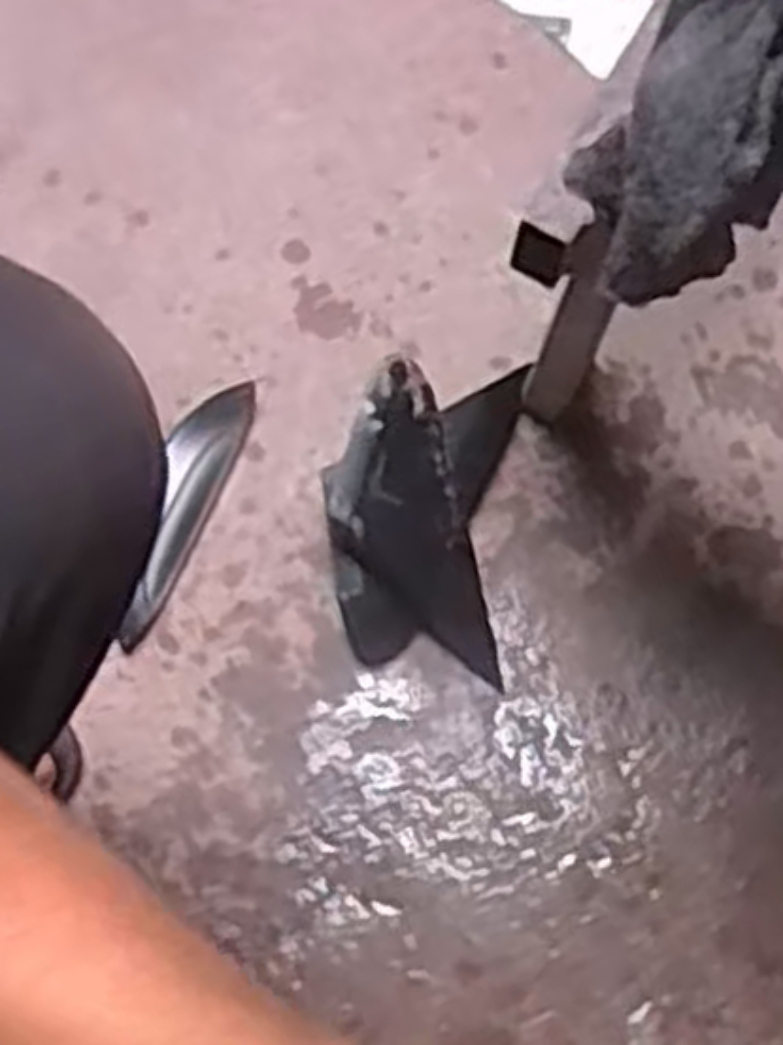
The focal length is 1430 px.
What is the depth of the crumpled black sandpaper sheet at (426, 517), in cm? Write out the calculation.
Edge pixels: (403, 357), (376, 670)
True span ~ 17.0 cm
Span in the image = sqrt((403 - 376)**2 + (670 - 357)**2) = 314 px
Distance = focal length * true span / span in the image = 1430 * 17.0 / 314 = 77.4 cm
